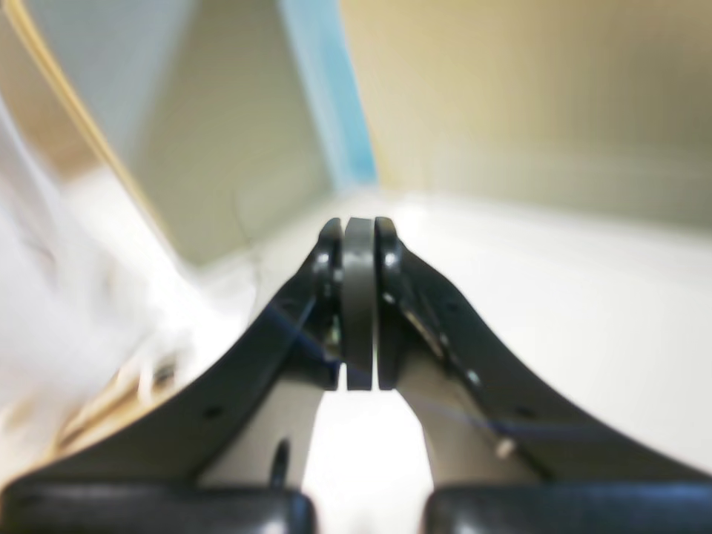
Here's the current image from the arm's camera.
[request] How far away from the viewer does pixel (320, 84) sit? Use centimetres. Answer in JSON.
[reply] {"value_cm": 56.7}
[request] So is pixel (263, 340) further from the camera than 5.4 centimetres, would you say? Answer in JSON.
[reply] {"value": true}
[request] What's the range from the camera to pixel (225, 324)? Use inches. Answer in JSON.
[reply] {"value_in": 19.7}
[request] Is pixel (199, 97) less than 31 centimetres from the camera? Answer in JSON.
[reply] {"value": false}
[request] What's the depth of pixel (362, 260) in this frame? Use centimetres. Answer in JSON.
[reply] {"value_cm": 9.5}
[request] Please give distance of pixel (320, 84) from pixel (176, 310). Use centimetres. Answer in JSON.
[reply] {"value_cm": 35.6}
